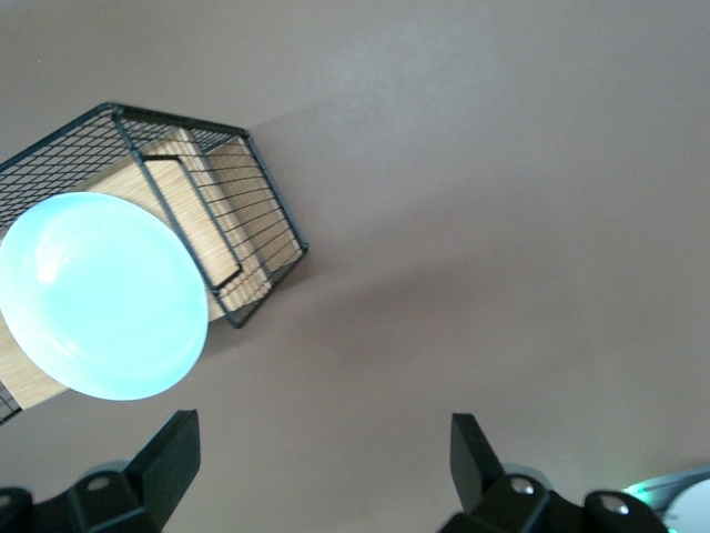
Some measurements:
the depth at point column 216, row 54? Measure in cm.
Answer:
about 47.4 cm
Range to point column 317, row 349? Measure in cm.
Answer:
about 55.2 cm
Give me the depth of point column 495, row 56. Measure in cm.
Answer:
about 45.1 cm
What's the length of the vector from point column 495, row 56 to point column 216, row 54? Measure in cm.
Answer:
about 30.3 cm
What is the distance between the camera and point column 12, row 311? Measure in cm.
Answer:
about 36.6 cm
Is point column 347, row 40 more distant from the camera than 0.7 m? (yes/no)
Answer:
no
